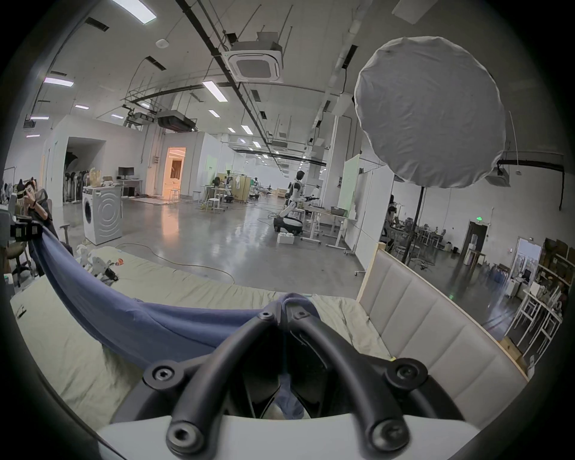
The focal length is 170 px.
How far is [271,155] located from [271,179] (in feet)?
3.20

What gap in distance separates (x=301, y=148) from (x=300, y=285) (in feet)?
21.38

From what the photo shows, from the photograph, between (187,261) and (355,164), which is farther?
(355,164)

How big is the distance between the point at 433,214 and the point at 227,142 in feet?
32.11

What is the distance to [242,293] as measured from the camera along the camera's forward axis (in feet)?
2.85

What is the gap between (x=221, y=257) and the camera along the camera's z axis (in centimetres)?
232.3

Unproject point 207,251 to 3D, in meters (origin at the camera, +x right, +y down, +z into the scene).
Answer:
(-1.230, 0.315, 2.411)

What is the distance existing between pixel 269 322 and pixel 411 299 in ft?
2.32

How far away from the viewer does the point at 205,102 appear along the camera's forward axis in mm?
5056

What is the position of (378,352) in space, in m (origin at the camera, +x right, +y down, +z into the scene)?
(0.388, 0.526, 0.540)

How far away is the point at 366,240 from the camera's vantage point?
9.093 ft

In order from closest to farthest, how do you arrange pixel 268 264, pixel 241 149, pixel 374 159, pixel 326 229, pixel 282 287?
pixel 282 287, pixel 268 264, pixel 326 229, pixel 374 159, pixel 241 149

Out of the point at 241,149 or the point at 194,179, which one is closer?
the point at 194,179

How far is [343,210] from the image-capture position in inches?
138.36

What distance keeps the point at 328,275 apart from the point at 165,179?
7304 mm

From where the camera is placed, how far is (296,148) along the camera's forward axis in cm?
690.8

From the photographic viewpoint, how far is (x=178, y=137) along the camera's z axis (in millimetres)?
5539

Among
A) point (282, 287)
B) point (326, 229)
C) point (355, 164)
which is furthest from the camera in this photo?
point (326, 229)

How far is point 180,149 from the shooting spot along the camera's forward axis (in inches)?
225.72

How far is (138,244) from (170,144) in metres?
5.95

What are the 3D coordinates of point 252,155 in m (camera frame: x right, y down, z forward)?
(-1.491, -3.147, 6.620)

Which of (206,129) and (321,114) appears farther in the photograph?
(206,129)

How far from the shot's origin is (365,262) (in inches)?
103.33
